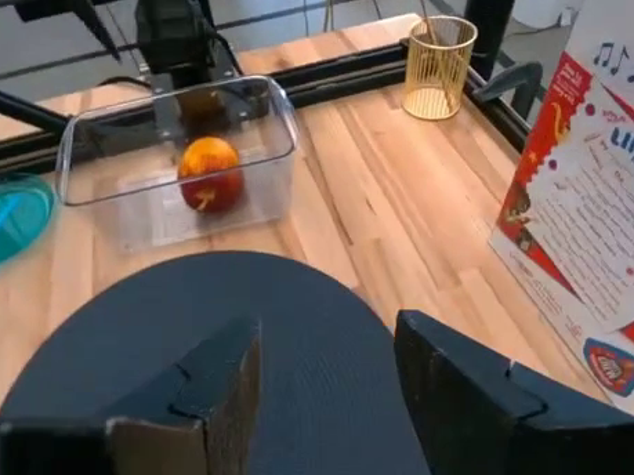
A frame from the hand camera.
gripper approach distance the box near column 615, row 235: 20.2 centimeters
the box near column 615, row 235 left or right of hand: Right
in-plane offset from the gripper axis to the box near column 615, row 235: Right 22.0 centimeters, then down 4.8 centimeters
